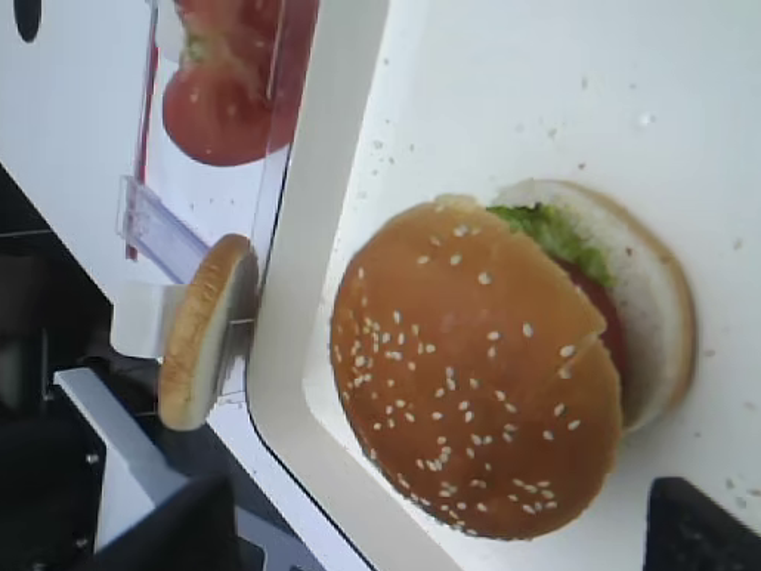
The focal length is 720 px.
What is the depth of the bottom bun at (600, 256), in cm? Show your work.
Real size ≈ 7.1 cm
Endpoints: (555, 180), (683, 397)
Size in pixels = √((683 − 555)² + (397 − 180)²) = 252 px
Depth = focal length × real size / size in pixels = 720 × 7.1 / 252 = 20.3 cm
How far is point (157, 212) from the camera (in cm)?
41.4
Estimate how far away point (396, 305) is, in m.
0.174
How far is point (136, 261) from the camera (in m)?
0.451
